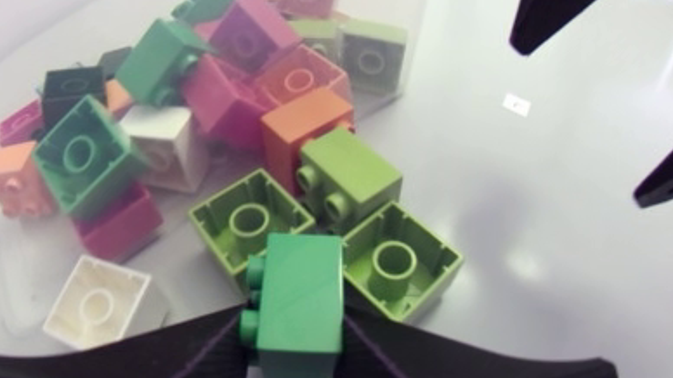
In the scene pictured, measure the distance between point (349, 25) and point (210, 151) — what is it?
0.255 feet

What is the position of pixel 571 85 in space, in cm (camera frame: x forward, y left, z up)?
(22.1, -15.7, 6.9)

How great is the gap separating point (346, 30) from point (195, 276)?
0.11 m

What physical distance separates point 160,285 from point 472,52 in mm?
227

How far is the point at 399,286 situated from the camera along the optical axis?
112 millimetres

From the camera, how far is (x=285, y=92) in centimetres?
15.0

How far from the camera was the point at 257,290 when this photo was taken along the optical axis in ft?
0.32

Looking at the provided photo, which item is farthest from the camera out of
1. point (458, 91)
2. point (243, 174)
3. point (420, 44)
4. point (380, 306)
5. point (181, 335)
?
point (420, 44)

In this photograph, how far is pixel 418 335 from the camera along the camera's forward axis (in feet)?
0.23

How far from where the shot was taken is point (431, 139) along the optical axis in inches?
7.22

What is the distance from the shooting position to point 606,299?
126mm

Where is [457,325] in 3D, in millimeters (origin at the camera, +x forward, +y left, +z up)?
(124, -42, -45)

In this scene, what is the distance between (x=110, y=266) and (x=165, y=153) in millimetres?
47

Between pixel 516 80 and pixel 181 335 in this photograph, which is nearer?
pixel 181 335

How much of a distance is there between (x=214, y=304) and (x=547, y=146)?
6.80 inches

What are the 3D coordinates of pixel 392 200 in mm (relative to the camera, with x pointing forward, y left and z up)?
(130, -19, -4)

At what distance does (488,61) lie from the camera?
233mm

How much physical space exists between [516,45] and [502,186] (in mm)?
62

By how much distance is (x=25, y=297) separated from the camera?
4.92 inches

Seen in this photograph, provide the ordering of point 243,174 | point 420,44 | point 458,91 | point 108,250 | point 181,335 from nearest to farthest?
point 181,335 < point 108,250 < point 243,174 < point 458,91 < point 420,44

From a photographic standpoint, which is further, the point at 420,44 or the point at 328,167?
the point at 420,44

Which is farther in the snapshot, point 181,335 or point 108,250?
point 108,250

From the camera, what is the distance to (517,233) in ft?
0.48
